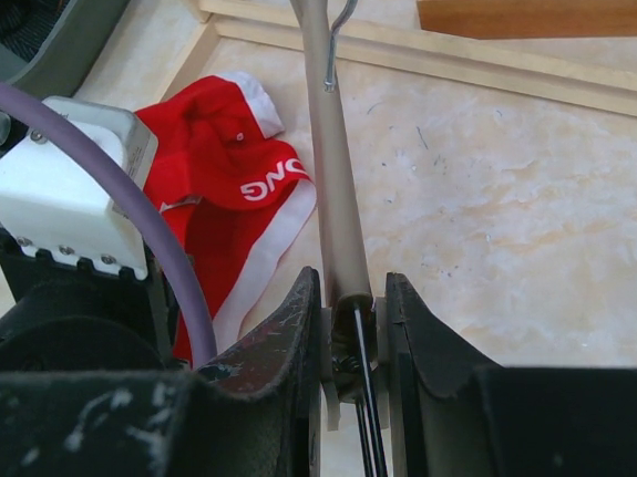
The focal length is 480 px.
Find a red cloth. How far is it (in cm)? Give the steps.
Location: (228, 186)
Opposite edges: (183, 89), (270, 277)
Apparent size = √((270 − 183)² + (277 − 89)²) = 207 px
Physical size ≈ 17.2 cm
Distance from the camera = focal length × physical size ÷ apparent size = 480 × 17.2 ÷ 207 = 39.9 cm
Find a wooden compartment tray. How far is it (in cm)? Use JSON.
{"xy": [603, 7], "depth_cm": 36.8}
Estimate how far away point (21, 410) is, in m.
0.032
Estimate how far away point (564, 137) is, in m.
0.372
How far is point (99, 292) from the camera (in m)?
0.219
